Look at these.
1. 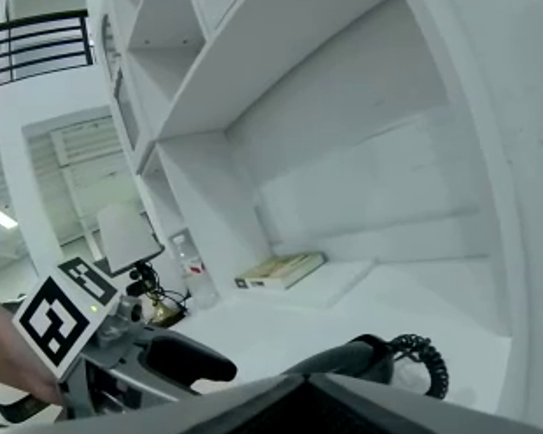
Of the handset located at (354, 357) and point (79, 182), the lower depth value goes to the handset located at (354, 357).
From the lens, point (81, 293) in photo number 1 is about 7.4 in away.
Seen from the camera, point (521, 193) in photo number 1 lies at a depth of 12.2 in.
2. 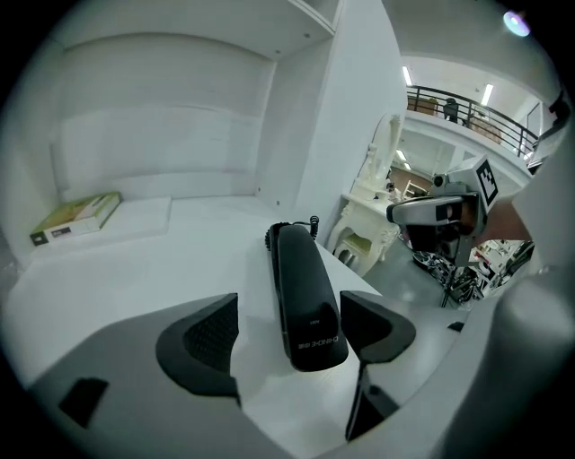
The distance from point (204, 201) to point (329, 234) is 38.1 in.
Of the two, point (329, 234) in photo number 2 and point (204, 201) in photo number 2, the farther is point (329, 234) in photo number 2.
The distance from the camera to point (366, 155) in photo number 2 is 34.0 in.
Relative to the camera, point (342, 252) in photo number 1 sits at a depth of 24.9 in.
